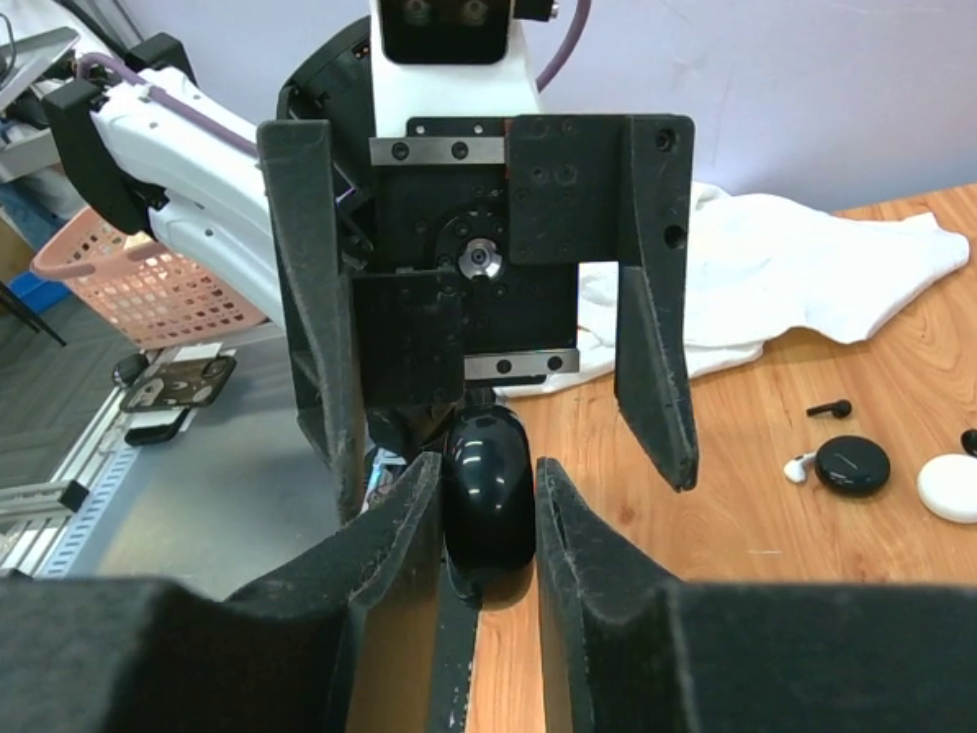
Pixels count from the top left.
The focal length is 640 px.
### How far should the hand move laterally to line up with the black earbud at pixel [972, 440]?
A: left 326 mm
B: right 326 mm
B

### What is the projected distance from the fingertips to the black earbud at pixel [972, 440] along the approach direction?
A: 358 mm
B: 178 mm
C: 89 mm
B

